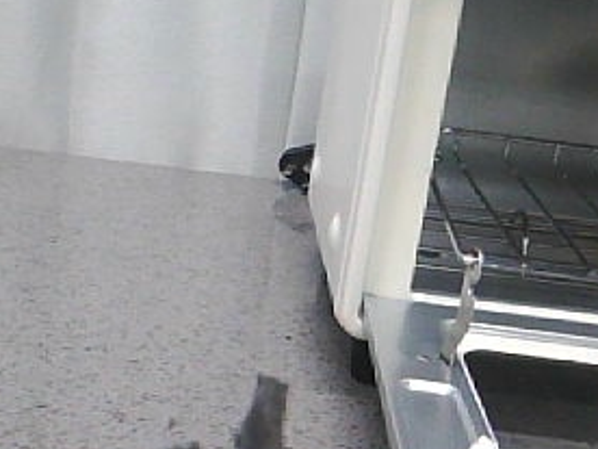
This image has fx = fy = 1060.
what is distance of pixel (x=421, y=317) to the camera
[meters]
0.395 m
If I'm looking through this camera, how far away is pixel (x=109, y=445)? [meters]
0.350 m
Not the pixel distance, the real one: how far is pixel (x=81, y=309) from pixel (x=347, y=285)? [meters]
0.136 m
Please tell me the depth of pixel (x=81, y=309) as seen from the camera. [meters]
0.473 m
